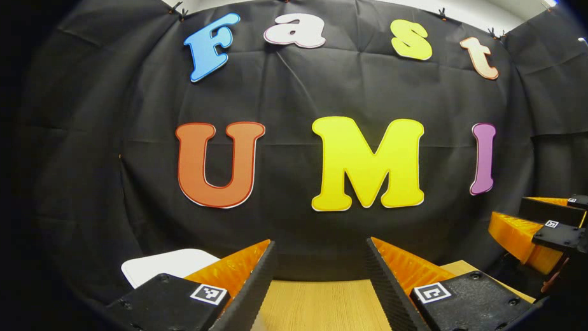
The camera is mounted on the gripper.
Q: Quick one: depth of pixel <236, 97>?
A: 62.4 centimetres
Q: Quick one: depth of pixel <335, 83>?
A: 58.9 centimetres
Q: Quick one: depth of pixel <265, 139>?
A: 60.4 centimetres
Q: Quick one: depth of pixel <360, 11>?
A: 60.2 centimetres
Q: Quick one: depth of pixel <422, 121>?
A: 53.7 centimetres
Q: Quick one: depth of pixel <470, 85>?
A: 51.8 centimetres
